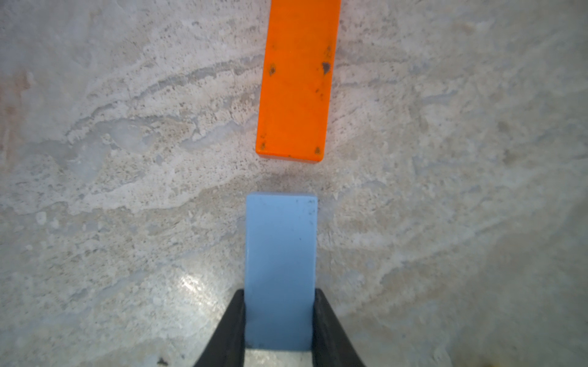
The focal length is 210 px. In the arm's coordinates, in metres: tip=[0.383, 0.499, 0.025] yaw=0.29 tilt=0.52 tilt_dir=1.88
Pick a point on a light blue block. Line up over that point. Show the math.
Light blue block: pixel (282, 242)
Spot straight below the gripper: (282, 300)
Gap right in the picture ≈ 0.000 m
Gap up in the picture ≈ 0.028 m
Picture right, in the arm's axes = (cos(yaw), sin(yaw)) = (cos(0.29), sin(0.29)) = (0.958, 0.286)
Picture up, in the arm's axes = (-sin(yaw), cos(yaw)) = (-0.286, 0.958)
Move = gap right * picture right + gap up * picture up = 0.000 * (0.958, 0.286) + 0.028 * (-0.286, 0.958) = (-0.008, 0.027) m
New position = tip + move = (0.383, 0.499) + (-0.008, 0.027) = (0.375, 0.526) m
Length of the move = sqrt((-0.008)^2 + 0.027^2) = 0.028 m
Lined up to begin with (within 0.02 m)? 0.028 >= 0.02, so no
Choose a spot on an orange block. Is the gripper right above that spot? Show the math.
Orange block: pixel (295, 89)
Spot straight below the gripper: (282, 300)
Gap right in the picture ≈ 0.005 m
Gap up in the picture ≈ 0.087 m
Picture right, in the arm's axes = (cos(yaw), sin(yaw)) = (cos(0.29), sin(0.29)) = (0.958, 0.286)
Picture up, in the arm's axes = (-sin(yaw), cos(yaw)) = (-0.286, 0.958)
Move = gap right * picture right + gap up * picture up = 0.005 * (0.958, 0.286) + 0.087 * (-0.286, 0.958) = (-0.020, 0.085) m
New position = tip + move = (0.383, 0.499) + (-0.020, 0.085) = (0.363, 0.584) m
Length of the move = sqrt((-0.020)^2 + 0.085^2) = 0.087 m
Lined up (within 0.02 m)? 0.087 >= 0.02, so no
